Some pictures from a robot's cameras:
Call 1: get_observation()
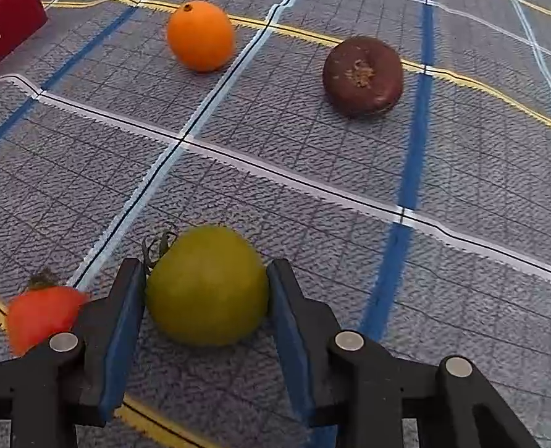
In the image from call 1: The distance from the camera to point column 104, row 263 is 13.6 centimeters.
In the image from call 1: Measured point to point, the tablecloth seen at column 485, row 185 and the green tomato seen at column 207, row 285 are 14.2 centimeters apart.
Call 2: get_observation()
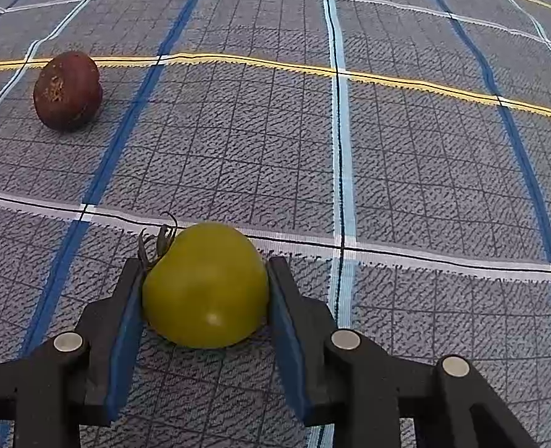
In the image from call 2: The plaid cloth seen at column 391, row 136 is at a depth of 17.3 centimeters.
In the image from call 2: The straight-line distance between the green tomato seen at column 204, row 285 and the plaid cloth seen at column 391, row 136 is 12.1 centimeters.
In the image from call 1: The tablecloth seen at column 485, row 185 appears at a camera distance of 16.5 centimeters.
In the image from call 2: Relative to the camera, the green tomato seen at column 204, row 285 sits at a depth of 9.7 centimeters.
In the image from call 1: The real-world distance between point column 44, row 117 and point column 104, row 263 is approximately 10.3 centimeters.
